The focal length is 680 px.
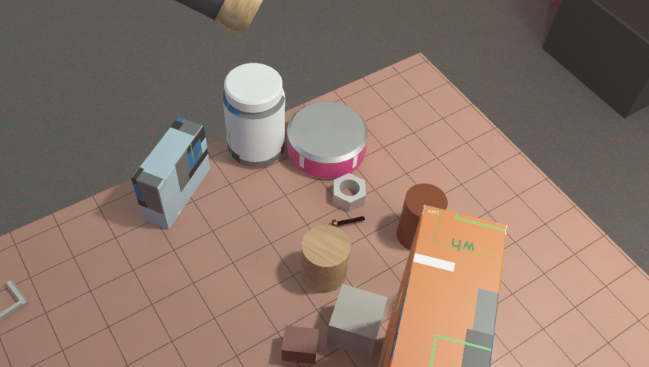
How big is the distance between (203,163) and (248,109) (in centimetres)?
8.4

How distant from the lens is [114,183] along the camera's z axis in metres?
1.447

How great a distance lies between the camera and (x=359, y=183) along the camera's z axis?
2.255 ft

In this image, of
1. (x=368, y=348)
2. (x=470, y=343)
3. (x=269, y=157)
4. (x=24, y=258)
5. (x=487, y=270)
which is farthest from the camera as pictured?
(x=269, y=157)

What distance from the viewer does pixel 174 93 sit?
5.277 ft

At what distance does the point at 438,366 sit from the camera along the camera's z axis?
0.374 metres

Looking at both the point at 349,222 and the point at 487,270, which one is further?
the point at 349,222

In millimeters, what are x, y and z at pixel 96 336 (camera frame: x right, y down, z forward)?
(-200, 135, 595)

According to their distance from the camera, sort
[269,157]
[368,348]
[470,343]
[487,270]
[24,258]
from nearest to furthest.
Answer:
[470,343] < [487,270] < [368,348] < [24,258] < [269,157]

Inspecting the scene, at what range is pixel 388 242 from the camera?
0.667 meters

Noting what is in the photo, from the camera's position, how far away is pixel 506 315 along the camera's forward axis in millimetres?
627

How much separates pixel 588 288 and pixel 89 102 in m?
1.261

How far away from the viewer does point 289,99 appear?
5.300ft

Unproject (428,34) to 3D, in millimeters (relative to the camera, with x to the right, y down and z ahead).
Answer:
(274, -393, 1780)

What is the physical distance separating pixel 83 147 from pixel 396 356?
1.273m

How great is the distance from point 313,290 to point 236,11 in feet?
1.113

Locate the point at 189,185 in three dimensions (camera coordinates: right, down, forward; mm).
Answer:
(-134, 2, 672)

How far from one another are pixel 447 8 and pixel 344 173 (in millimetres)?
1271

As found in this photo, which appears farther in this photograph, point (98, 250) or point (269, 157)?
point (269, 157)

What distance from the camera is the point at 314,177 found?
2.314ft

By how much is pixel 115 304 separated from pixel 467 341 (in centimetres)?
35.6

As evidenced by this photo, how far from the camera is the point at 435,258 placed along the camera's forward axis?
1.361 ft
